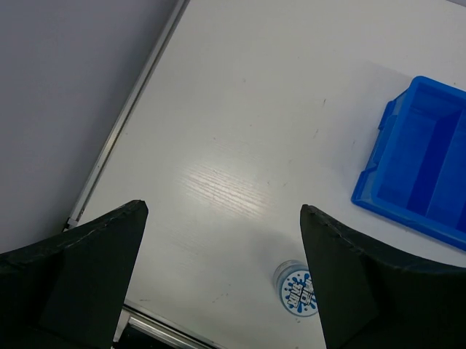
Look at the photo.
1. how far do I still have to push forward to be even with the blue tray at <411, 183>
(Unit: millimetres) Leave out the unit.
205
2. Which direction and how far sideways to align the fingertips with the blue tray at <411, 183>? (Unit: millimetres)
295 to the right
